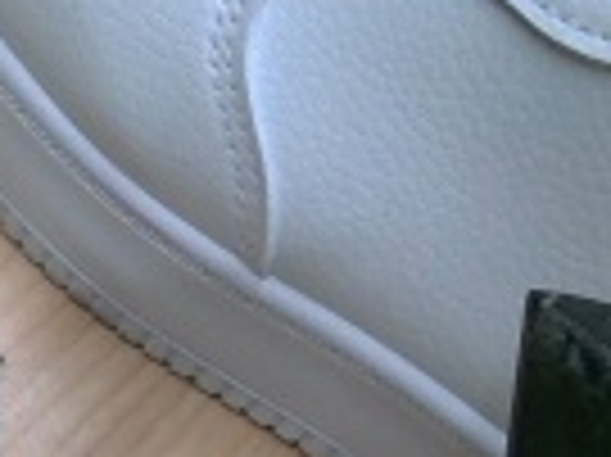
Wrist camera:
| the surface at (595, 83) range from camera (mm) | 124 |
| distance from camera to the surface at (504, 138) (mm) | 129 |
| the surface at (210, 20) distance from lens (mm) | 137 |
